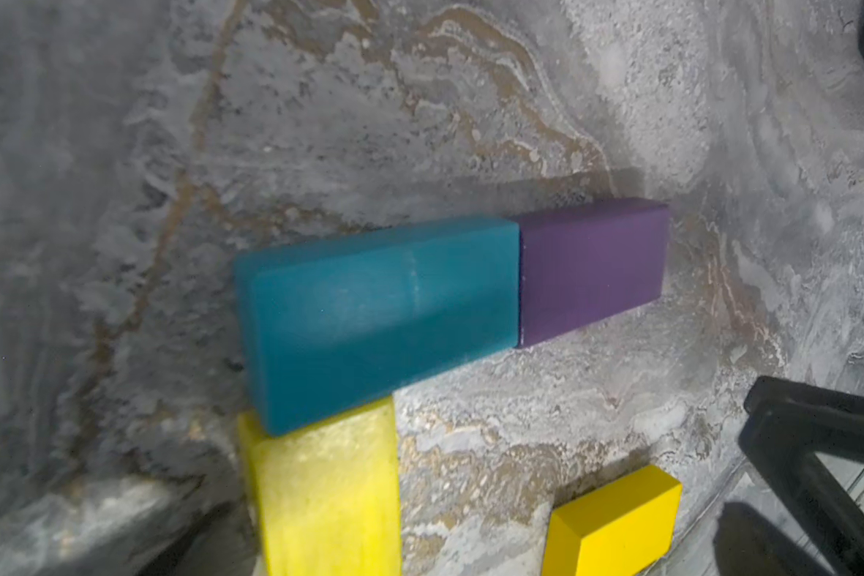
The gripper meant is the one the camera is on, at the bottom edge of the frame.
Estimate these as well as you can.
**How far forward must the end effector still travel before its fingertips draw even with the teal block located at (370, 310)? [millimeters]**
About 18 millimeters

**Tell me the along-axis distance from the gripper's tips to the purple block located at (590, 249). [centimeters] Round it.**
About 5 centimeters

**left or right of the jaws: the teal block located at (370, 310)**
Left

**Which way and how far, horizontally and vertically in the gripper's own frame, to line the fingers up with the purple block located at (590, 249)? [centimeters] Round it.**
Right by 3 centimeters, up by 3 centimeters

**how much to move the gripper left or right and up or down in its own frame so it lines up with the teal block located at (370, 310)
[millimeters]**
Left by 22 millimeters, up by 36 millimeters

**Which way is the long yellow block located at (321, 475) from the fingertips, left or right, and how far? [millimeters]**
Left by 32 millimeters

